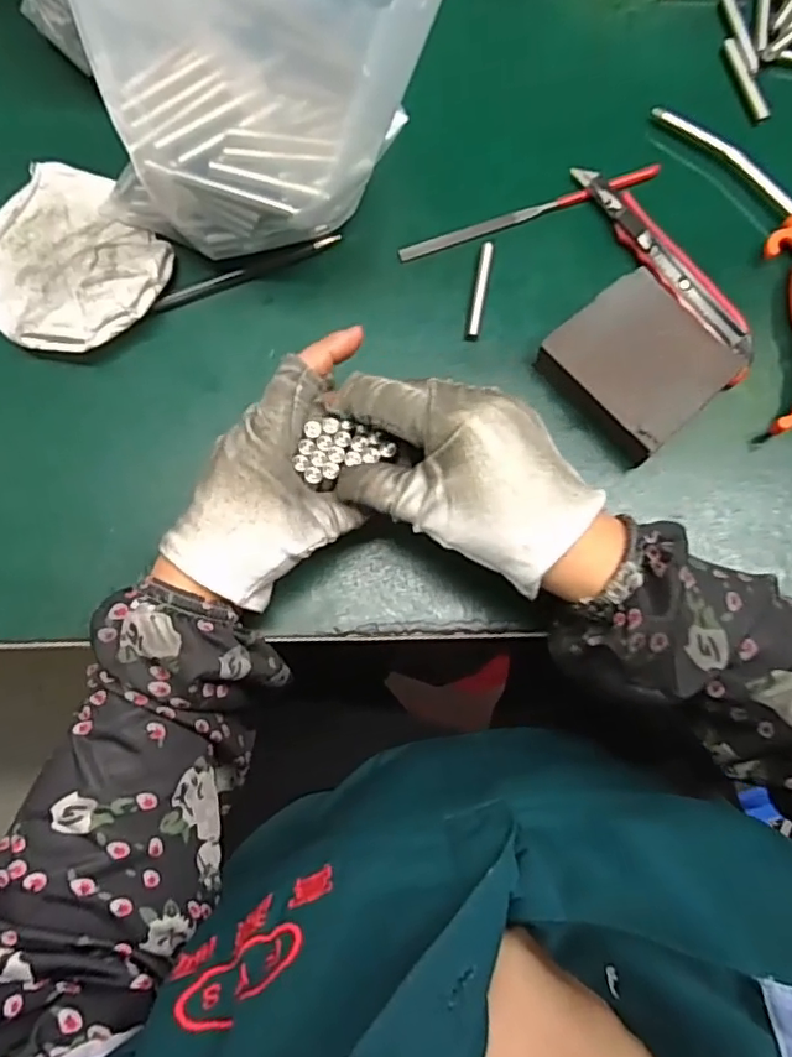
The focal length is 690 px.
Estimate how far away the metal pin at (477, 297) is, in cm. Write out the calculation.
Edge pixels: (488, 241), (470, 341)
Real size across the line of sight ~ 5.6 cm
Apparent size = sqrt((488 - 470)**2 + (341 - 241)**2) = 102 px
Distance = focal length * real size / apparent size = 690 * 5.6 / 102 = 37.9 cm
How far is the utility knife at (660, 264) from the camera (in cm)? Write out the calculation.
Edge pixels: (583, 169), (750, 355)
Real size across the line of sight ~ 13.8 cm
Apparent size = sqrt((750 - 583)**2 + (355 - 169)**2) = 250 px
Distance = focal length * real size / apparent size = 690 * 13.8 / 250 = 38.1 cm
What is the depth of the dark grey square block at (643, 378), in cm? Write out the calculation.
Edge pixels: (586, 305), (694, 417)
Real size across the line of sight ~ 8.1 cm
Apparent size = sqrt((694 - 586)**2 + (417 - 305)**2) = 156 px
Distance = focal length * real size / apparent size = 690 * 8.1 / 156 = 35.8 cm
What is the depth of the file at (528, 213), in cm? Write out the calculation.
Edge pixels: (397, 257), (660, 170)
Real size across the line of sight ~ 15.7 cm
Apparent size = sqrt((660 - 397)**2 + (257 - 170)**2) = 277 px
Distance = focal length * real size / apparent size = 690 * 15.7 / 277 = 39.1 cm
